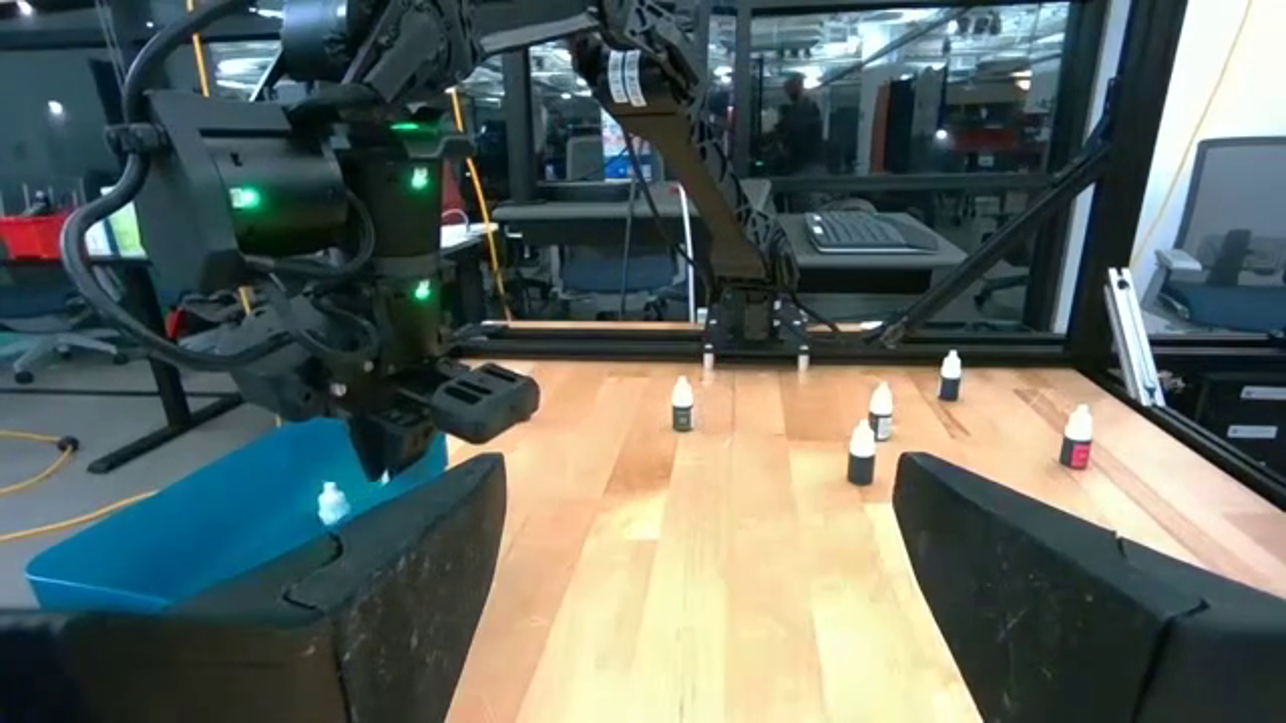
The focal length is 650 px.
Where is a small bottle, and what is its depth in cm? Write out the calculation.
Position in the image: (1078, 434)
Endpoints: (1072, 469), (1085, 406)
Size in the image = sqrt((1085 - 1072)**2 + (469 - 406)**2) = 64 px
Real size ~ 5.0 cm
Depth = focal length * real size / size in the image = 650 * 5.0 / 64 = 50.8 cm
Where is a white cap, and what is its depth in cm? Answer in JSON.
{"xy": [865, 434], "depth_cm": 49.7}
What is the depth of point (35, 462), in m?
2.18
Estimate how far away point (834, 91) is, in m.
2.72
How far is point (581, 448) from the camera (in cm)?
55.6
